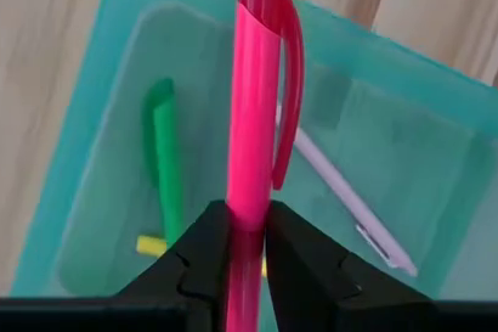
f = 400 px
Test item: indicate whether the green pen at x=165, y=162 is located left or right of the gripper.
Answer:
left
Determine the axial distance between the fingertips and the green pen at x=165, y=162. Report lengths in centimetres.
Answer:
9.6 centimetres
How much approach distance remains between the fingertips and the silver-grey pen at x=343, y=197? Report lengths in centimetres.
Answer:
11.2 centimetres
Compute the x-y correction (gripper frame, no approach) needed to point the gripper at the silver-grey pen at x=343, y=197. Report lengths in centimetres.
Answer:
right: 6.3 centimetres, then down: 4.8 centimetres
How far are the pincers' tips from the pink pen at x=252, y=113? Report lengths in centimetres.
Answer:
3.2 centimetres
